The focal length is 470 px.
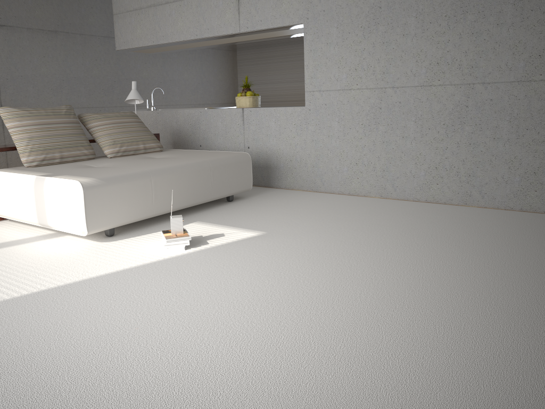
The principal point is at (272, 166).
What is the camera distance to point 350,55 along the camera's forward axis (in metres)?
5.14

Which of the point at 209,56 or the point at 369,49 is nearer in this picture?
the point at 369,49

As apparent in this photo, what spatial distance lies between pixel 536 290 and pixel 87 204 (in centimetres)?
310

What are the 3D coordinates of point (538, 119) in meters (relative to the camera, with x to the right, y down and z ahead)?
(2.37, -0.42, 4.19)

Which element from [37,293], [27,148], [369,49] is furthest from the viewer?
[369,49]

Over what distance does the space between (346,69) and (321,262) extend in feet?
8.86

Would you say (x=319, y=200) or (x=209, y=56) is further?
(x=209, y=56)

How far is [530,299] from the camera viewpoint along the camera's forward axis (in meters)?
2.47

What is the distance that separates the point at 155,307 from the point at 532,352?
1808 millimetres

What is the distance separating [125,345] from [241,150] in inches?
165

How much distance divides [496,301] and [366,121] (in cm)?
292

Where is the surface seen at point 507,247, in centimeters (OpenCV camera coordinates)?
(167, 57, 333)

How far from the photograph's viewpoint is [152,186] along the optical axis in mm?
4164

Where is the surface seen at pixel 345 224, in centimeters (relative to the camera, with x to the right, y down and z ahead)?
(63, 50, 409)

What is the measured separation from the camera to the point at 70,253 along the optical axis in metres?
3.52

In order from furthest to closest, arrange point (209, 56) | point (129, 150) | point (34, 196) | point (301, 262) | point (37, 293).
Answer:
point (209, 56) > point (129, 150) > point (34, 196) > point (301, 262) > point (37, 293)

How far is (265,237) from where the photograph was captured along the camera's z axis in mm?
3780

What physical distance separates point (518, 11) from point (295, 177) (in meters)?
2.89

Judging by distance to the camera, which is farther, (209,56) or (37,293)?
(209,56)

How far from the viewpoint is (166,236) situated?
3.54 meters

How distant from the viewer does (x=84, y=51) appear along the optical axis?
26.1 ft

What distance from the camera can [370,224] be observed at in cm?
407

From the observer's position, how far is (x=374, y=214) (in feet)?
14.4
